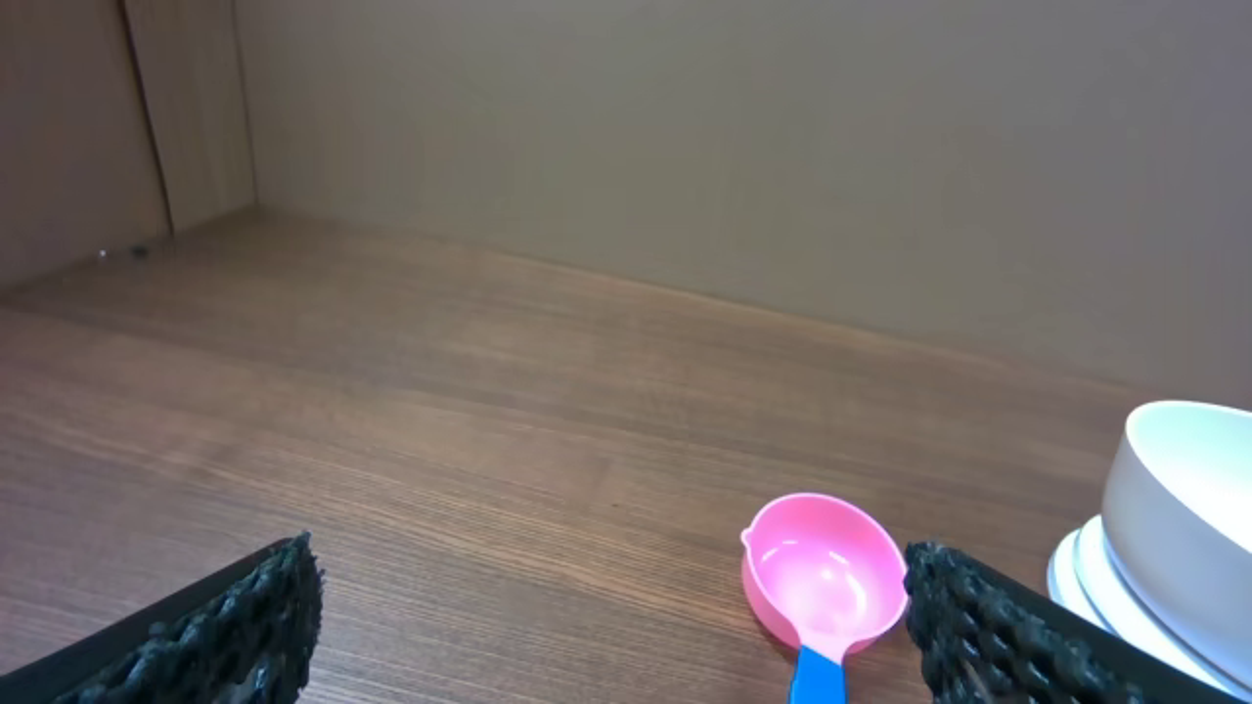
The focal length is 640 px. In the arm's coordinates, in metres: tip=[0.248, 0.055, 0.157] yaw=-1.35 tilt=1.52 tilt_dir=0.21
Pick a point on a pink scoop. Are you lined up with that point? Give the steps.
Pink scoop: at (824, 560)
Going straight down, the gripper lands: below the picture
Gap right in the picture ~ 0.122 m
Gap up in the picture ~ 0.161 m
Picture right, in the arm's axes = (cos(yaw), sin(yaw)) = (cos(-1.35), sin(-1.35)) = (0.219, -0.976)
Picture up, in the arm's axes = (-sin(yaw), cos(yaw)) = (0.976, 0.219)
Move = gap right * picture right + gap up * picture up = 0.122 * (0.219, -0.976) + 0.161 * (0.976, 0.219) = (0.184, -0.084) m
Target = tip + move = (0.248, 0.055) + (0.184, -0.084) = (0.432, -0.029) m
Length of the move = sqrt(0.184**2 + (-0.084)**2) = 0.202 m
Lined up (within 0.02 m)? 0.202 >= 0.02, so no
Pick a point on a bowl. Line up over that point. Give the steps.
Bowl: at (1198, 433)
Going straight down, the gripper lands: below the picture
Gap right in the picture ~ 0.316 m
Gap up in the picture ~ 0.202 m
Picture right, in the arm's axes = (cos(yaw), sin(yaw)) = (cos(-1.35), sin(-1.35)) = (0.219, -0.976)
Picture up, in the arm's axes = (-sin(yaw), cos(yaw)) = (0.976, 0.219)
Move = gap right * picture right + gap up * picture up = 0.316 * (0.219, -0.976) + 0.202 * (0.976, 0.219) = (0.266, -0.264) m
Target = tip + move = (0.248, 0.055) + (0.266, -0.264) = (0.514, -0.209) m
Length of the move = sqrt(0.266**2 + (-0.264)**2) = 0.375 m
Lined up before the move (within 0.02 m)? 0.375 >= 0.02, so no
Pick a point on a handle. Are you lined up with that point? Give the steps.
Handle: at (818, 673)
Going straight down, the gripper lands: below the picture
Gap right in the picture ~ 0.096 m
Gap up in the picture ~ 0.088 m
Picture right, in the arm's axes = (cos(yaw), sin(yaw)) = (cos(-1.35), sin(-1.35)) = (0.219, -0.976)
Picture up, in the arm's axes = (-sin(yaw), cos(yaw)) = (0.976, 0.219)
Move = gap right * picture right + gap up * picture up = 0.096 * (0.219, -0.976) + 0.088 * (0.976, 0.219) = (0.107, -0.074) m
Target = tip + move = (0.248, 0.055) + (0.107, -0.074) = (0.355, -0.019) m
Length of the move = sqrt(0.107**2 + (-0.074)**2) = 0.130 m
Lined up (within 0.02 m)? 0.130 >= 0.02, so no
